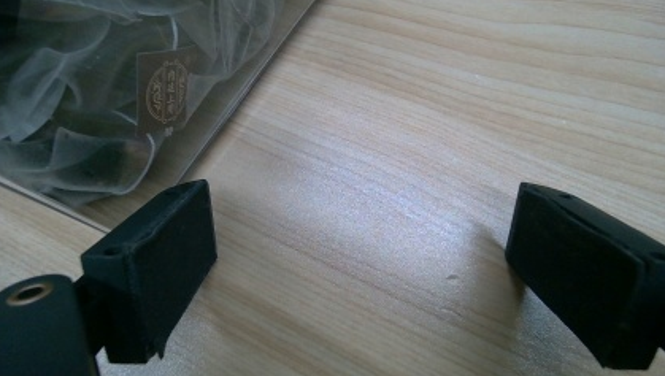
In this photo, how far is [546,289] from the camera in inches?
3.04

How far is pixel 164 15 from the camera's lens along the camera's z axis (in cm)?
8.0

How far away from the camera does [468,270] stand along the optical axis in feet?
0.32

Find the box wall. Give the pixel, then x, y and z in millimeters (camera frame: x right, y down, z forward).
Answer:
[234, 103], at (-36, -31, 125)

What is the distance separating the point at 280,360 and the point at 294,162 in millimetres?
59

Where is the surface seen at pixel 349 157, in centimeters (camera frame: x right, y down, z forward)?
(0.6, -1.0, 11.5)

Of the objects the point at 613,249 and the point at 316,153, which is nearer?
the point at 613,249

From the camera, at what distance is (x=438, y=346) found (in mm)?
89

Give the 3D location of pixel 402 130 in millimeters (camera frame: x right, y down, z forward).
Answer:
(24, -20, 120)

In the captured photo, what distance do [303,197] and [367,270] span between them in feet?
0.10

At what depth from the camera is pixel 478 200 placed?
10.8cm

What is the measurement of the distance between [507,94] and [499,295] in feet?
0.24

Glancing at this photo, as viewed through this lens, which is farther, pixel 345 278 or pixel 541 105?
pixel 541 105

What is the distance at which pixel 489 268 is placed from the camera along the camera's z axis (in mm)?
98

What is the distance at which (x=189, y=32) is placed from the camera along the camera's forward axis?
89 mm

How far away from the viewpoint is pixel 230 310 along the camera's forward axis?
0.308 ft

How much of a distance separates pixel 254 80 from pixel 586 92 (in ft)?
0.41

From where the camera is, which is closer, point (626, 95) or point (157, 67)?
point (157, 67)
